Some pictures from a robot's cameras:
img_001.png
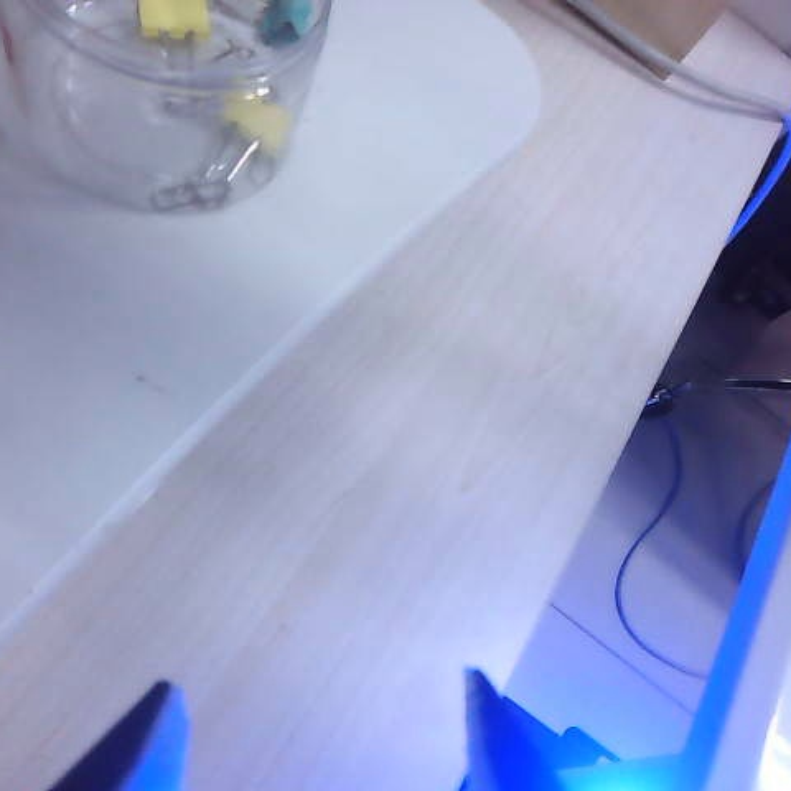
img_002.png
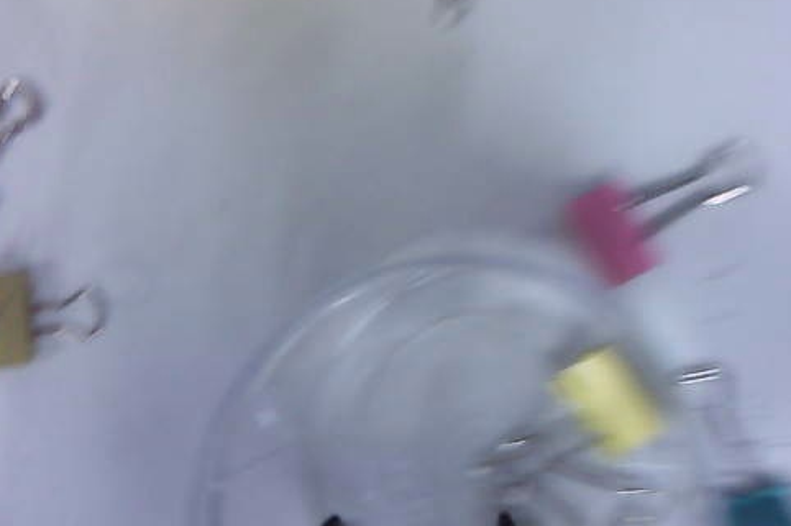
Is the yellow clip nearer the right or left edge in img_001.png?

left

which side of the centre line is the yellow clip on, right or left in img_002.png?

right

